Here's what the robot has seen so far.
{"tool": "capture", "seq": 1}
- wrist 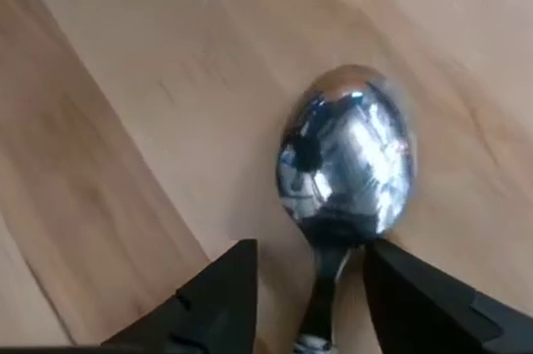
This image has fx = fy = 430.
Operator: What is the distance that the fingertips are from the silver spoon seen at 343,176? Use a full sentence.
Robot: Right now, the silver spoon seen at 343,176 is 23 mm from the gripper tips.
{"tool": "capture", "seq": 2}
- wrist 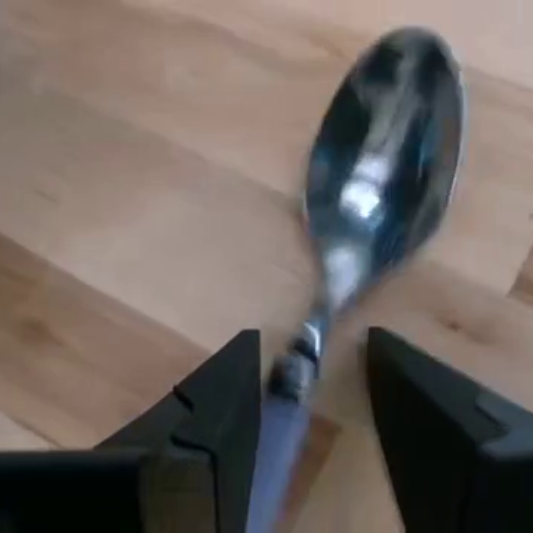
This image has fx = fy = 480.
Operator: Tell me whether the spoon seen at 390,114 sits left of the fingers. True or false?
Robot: false
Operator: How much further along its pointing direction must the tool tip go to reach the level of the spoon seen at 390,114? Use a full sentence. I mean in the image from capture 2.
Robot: Along where the gripper points, the separation between its tips and the spoon seen at 390,114 is 15 mm.
